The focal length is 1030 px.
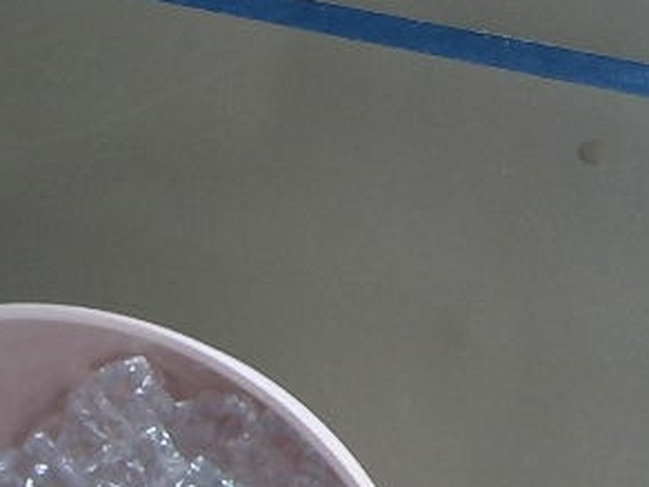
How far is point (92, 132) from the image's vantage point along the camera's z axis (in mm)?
344

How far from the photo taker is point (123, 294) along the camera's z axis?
342 mm

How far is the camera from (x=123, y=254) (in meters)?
0.342

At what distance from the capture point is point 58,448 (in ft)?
0.997

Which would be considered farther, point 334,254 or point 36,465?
point 334,254

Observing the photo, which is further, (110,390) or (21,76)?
(21,76)

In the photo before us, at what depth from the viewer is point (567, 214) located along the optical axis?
31.6cm

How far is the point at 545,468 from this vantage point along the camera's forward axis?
31.7 cm

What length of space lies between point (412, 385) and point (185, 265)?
0.083 metres

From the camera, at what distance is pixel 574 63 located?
315mm

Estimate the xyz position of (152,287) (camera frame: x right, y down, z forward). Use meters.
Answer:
(-0.056, 0.014, 0.340)

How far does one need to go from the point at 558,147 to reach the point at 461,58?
0.042 meters

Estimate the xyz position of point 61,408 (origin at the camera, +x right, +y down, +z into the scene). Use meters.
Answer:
(-0.076, 0.048, 0.308)

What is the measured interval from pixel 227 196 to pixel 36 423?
8.9 centimetres

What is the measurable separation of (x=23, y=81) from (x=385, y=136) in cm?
12.4

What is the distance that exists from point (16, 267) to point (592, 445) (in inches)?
7.66

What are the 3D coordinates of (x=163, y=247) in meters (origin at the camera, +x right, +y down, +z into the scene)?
(-0.052, 0.001, 0.340)

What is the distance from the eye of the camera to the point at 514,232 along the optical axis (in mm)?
319

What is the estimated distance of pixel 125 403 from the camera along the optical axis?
11.79 inches

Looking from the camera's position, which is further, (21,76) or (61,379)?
(21,76)

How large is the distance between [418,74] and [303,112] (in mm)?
39
